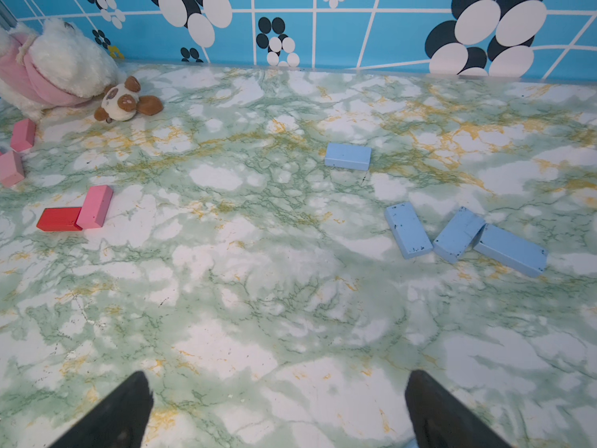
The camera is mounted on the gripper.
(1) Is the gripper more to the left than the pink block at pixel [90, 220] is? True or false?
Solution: False
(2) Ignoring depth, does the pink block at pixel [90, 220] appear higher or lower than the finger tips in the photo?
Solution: Higher
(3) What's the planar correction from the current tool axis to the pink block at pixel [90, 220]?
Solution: 251 mm to the left and 60 mm down
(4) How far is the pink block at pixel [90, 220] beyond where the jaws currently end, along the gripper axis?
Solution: 271 mm
